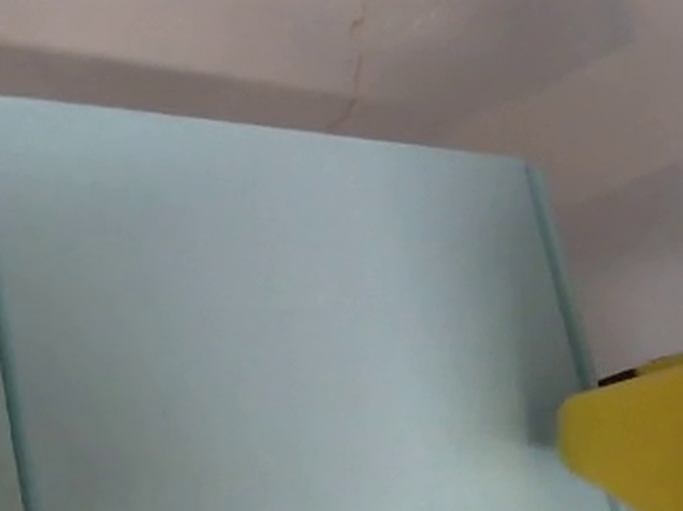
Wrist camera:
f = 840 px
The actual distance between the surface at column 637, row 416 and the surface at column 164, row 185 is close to 9.7 cm.
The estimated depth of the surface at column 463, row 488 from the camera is 16.2 cm.
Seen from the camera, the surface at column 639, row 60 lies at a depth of 40.4 cm.
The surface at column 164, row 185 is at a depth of 13.1 cm.
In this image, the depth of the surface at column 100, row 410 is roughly 11.1 cm.
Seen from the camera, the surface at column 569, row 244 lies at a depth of 30.6 cm.
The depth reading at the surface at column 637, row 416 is 16.1 cm.
